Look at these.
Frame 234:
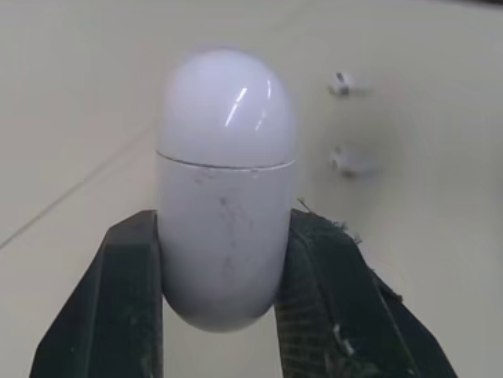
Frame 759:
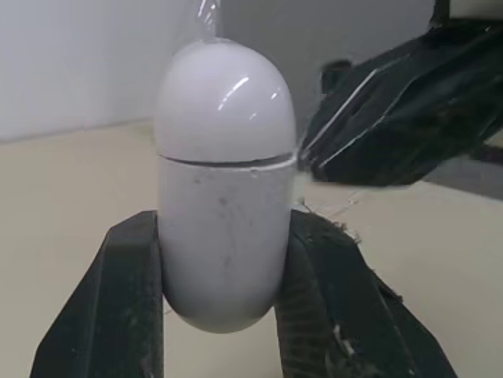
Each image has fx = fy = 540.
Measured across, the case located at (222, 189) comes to 0.020 meters.
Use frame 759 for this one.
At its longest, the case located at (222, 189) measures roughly 0.045 meters.
